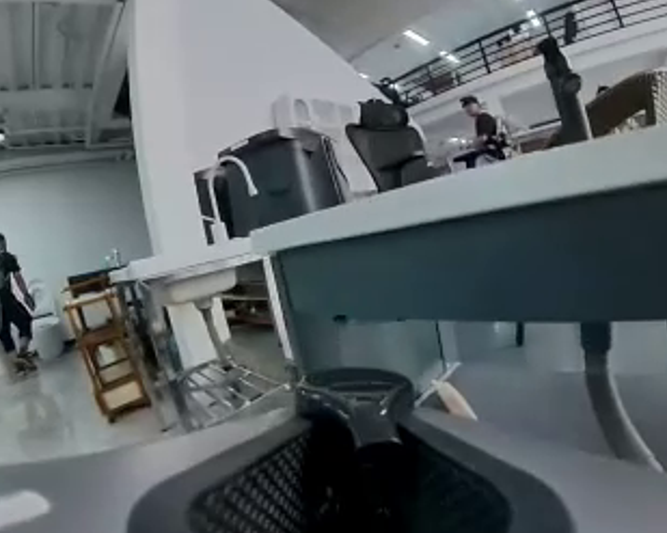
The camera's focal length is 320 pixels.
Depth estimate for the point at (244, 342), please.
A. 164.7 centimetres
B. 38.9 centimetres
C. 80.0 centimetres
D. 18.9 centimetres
A
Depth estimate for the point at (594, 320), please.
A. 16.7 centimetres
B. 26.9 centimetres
A
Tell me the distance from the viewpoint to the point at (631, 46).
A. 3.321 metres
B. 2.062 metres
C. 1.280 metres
A
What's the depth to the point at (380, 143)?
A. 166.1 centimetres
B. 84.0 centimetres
A
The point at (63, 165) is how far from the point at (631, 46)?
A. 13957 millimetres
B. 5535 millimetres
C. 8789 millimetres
C
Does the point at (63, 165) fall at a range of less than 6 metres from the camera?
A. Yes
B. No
A
